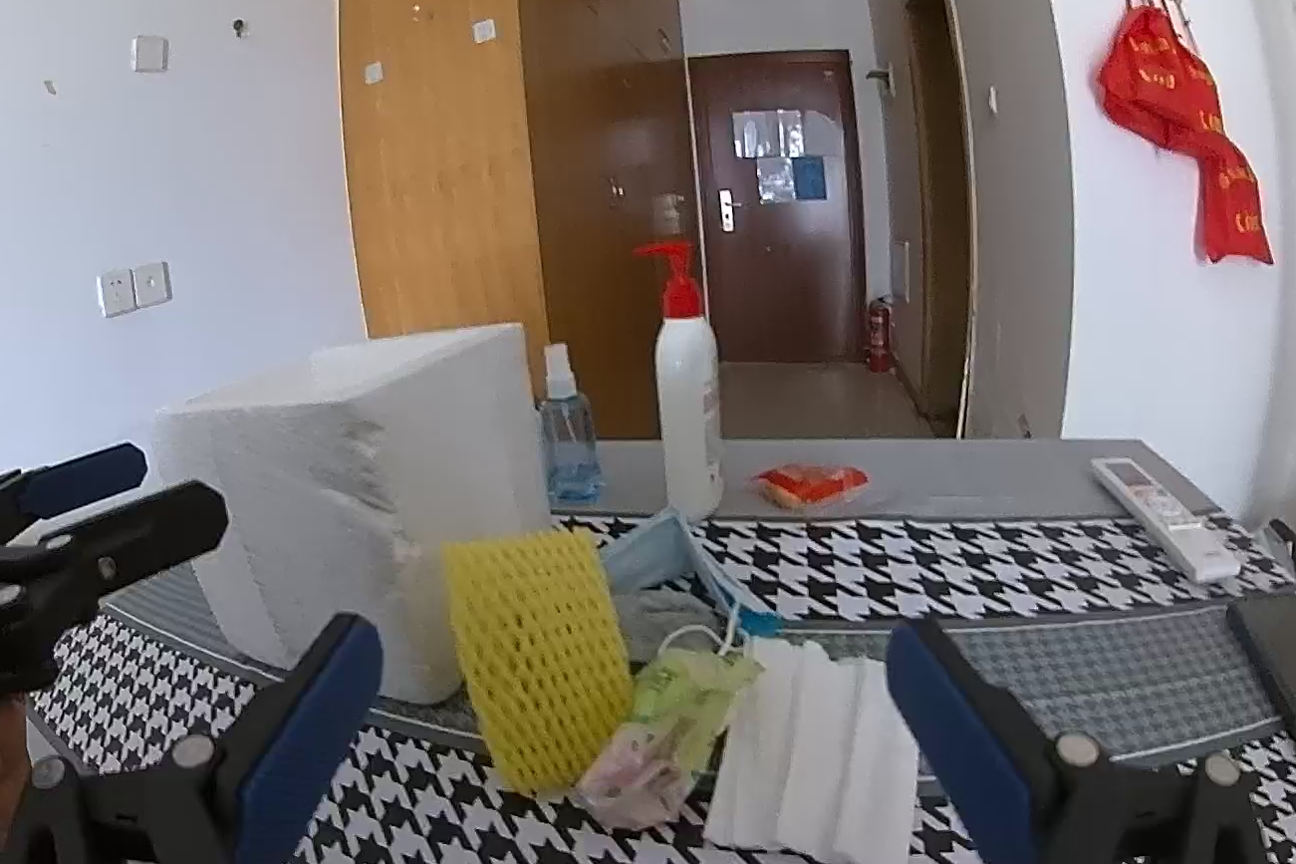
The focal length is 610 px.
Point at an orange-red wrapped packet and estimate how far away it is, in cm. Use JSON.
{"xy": [812, 486], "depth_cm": 43.4}
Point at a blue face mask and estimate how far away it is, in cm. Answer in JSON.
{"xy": [672, 559], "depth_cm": 37.4}
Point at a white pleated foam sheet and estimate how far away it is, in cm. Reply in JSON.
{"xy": [817, 763], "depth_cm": 21.6}
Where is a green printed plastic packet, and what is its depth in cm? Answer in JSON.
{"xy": [672, 723], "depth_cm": 21.5}
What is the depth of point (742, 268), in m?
3.73
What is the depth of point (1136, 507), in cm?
34.5
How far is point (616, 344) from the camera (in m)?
2.08
